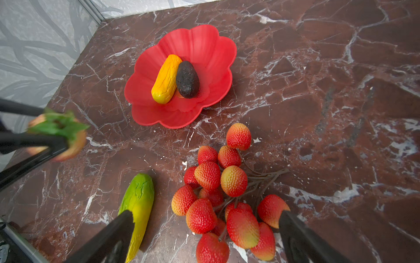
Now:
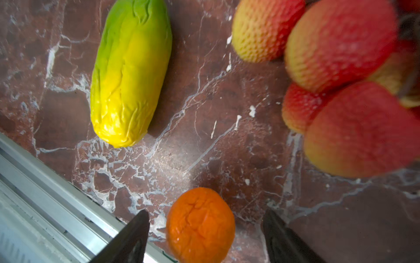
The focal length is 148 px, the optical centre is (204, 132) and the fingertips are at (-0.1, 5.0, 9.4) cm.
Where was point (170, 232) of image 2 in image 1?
out of view
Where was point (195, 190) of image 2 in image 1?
out of view
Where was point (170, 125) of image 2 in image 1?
[152, 242]
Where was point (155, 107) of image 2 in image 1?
[143, 233]
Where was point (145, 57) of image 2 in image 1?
[139, 214]
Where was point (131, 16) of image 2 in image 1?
[134, 195]
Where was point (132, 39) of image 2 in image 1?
[133, 207]
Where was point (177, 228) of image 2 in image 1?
out of view
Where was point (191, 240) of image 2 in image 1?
out of view
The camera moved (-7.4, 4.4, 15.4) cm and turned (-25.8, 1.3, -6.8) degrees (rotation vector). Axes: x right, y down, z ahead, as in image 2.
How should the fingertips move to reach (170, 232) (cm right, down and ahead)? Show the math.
In image 1: out of view, so can't triangulate
Depth by eye: about 9.7 cm
Right of the camera: about -2.2 cm
Down from the camera: about 6.1 cm
From the fingertips = (right, down, depth) - fingertips = (-2.2, 6.1, 9.7) - (-0.1, 5.0, 9.4) = (-2.1, 1.1, 0.3) cm
Would the fingertips close on that exact spot? maybe
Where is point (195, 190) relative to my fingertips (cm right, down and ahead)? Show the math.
In image 1: out of view, so can't triangulate
Depth by eye: about 11.2 cm
Right of the camera: about -0.7 cm
Down from the camera: about 4.1 cm
From the fingertips = (right, down, depth) - fingertips = (-0.7, 4.1, 11.2) - (-0.1, 5.0, 9.4) = (-0.6, -0.9, 1.8) cm
Would the fingertips close on that exact spot? no
